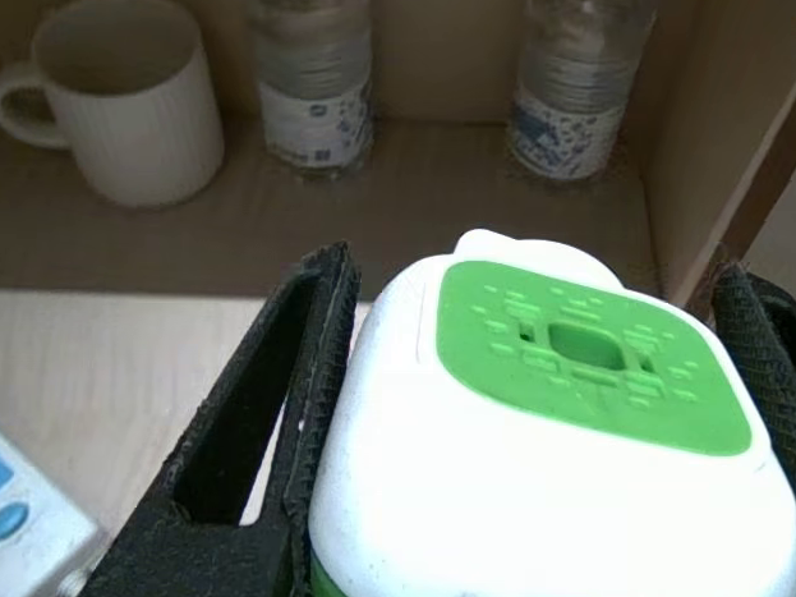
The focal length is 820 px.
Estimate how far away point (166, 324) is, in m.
0.459
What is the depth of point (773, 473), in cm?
8.4
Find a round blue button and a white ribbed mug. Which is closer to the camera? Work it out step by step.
Round blue button: pixel (7, 519), depth ≈ 38.3 cm
White ribbed mug: pixel (114, 68), depth ≈ 47.1 cm
Compare the depths: 38.3 < 47.1
Closer: round blue button
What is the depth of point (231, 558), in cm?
7.3
